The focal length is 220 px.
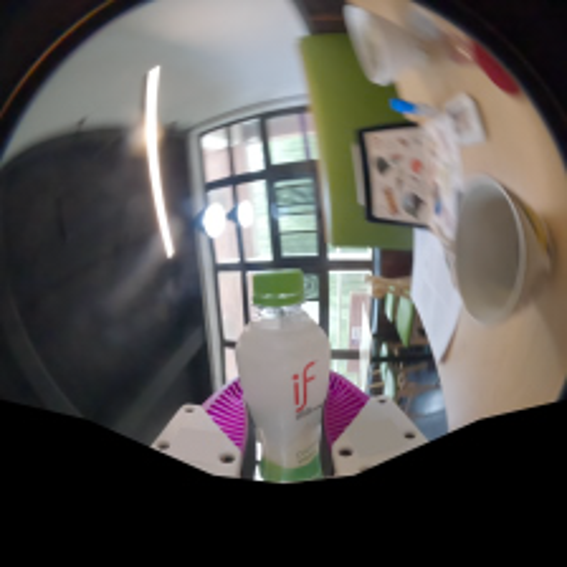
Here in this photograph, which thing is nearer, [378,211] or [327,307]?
[378,211]

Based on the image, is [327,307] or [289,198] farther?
[327,307]

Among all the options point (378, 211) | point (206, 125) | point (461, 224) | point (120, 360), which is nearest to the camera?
point (461, 224)

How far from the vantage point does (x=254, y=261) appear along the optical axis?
3.360m

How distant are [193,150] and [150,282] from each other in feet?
6.973

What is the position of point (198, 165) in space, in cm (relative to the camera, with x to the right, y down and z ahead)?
(-135.8, -186.4, 299.4)

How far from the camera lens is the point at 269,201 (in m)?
3.016

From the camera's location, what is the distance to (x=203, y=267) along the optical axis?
131.22 inches

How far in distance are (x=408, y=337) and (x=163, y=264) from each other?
2.920 meters

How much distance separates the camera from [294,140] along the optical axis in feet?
8.662

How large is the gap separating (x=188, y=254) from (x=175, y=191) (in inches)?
38.74

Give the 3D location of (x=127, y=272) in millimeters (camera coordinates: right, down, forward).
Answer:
(-1783, -120, 2070)

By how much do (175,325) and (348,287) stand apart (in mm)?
2537

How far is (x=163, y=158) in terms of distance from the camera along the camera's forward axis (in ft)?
7.790

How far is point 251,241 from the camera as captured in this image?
10.843ft

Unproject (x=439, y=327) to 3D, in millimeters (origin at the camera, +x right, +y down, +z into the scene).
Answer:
(302, 88, 346)

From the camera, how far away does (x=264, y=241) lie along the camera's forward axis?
3257 millimetres

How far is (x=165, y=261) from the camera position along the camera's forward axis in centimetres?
267.5

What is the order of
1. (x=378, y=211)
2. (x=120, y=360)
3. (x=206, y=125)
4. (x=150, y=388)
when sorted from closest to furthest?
(x=378, y=211) < (x=120, y=360) < (x=150, y=388) < (x=206, y=125)

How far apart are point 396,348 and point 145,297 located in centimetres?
312.3

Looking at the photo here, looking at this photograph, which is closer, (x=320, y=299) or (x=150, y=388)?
(x=150, y=388)

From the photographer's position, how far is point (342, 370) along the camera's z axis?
3295 millimetres

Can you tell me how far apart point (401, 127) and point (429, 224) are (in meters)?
0.224
